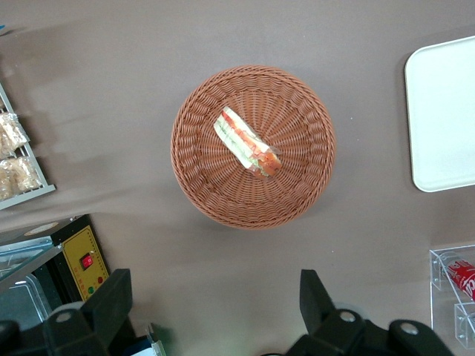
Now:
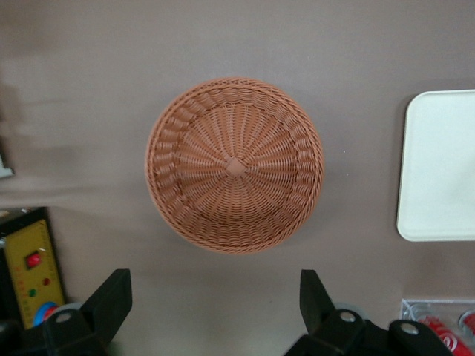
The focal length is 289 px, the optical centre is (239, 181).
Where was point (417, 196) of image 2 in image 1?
[428, 148]
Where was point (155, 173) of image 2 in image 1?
[181, 166]
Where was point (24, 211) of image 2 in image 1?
[71, 219]
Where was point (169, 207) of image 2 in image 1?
[199, 195]
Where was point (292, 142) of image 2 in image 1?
[301, 117]
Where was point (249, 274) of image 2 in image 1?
[280, 248]
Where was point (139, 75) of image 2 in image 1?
[153, 80]
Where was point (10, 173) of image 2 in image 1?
[52, 189]
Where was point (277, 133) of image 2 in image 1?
[286, 111]
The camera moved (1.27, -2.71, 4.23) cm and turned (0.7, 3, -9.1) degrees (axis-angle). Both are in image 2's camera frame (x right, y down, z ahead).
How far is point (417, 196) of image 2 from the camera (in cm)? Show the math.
Same point in image 1: (428, 148)
Lens distortion: small
With the camera's turn undone = (428, 148) rotated by (-0.7, -3, 9.1) degrees = (409, 181)
Parallax in y = 181 − 196 = -15 px
Pixels from centre = 181 − 181 = 0 px
Depth = (focal length × move down − pixels from centre × move ahead) / parallax = (289 × (-2.71) − 0 × 4.23) / (-15) = (-783.19 − 0) / (-15) = -783.19 / (-15) = 52.2 cm
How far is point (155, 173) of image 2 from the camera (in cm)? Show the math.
Same point in image 1: (181, 166)
Lens distortion: small
With the camera's turn undone = (181, 166) rotated by (-0.7, -3, 9.1) degrees = (168, 159)
Parallax in y = 159 − 173 = -14 px
Pixels from centre = 159 − 181 = -22 px
Depth = (focal length × move down − pixels from centre × move ahead) / parallax = (289 × (-2.71) − (-22) × 4.23) / (-14) = (-783.19 − (-93.06)) / (-14) = -690.13 / (-14) = 49.3 cm
